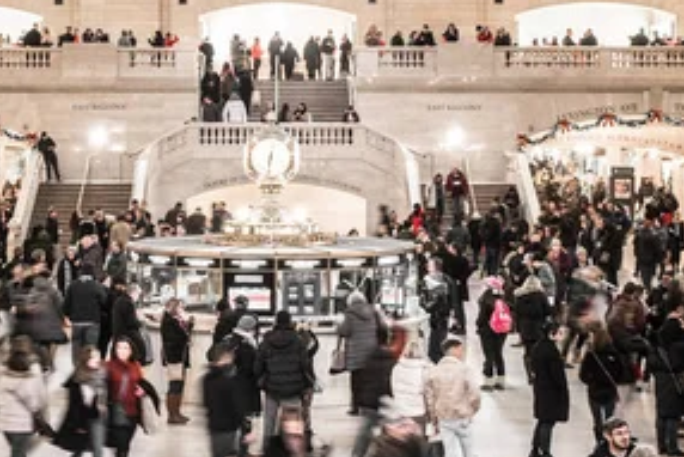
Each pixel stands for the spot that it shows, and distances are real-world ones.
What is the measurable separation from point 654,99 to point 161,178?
11773 mm

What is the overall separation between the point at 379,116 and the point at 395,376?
2669cm

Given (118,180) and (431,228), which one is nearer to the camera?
(431,228)

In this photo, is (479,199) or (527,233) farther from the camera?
(479,199)

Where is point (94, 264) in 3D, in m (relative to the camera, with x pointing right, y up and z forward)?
(-3.17, -0.46, 22.63)

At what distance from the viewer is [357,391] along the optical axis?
13.3 m

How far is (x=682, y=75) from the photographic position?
40.4 meters

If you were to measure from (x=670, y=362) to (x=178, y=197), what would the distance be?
21392mm

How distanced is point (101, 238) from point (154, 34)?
15.6 metres

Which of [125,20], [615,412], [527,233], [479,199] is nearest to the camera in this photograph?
[615,412]

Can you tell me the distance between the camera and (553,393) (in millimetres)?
14480

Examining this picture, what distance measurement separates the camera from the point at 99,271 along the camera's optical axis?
22939mm

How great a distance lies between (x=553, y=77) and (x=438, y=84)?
263cm

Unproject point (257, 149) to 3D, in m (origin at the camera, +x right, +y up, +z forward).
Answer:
(-1.24, 1.15, 25.86)

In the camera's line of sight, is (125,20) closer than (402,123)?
No

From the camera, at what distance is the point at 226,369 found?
12.8 m

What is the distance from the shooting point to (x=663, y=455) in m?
15.8

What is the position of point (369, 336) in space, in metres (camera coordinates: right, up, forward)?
(0.25, -0.99, 16.43)

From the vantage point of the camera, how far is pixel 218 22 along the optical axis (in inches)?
2053

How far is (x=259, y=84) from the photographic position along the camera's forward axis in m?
41.4

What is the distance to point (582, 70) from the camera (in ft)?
132

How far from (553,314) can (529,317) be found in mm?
4464

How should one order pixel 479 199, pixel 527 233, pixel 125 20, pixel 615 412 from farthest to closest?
pixel 125 20 → pixel 479 199 → pixel 527 233 → pixel 615 412
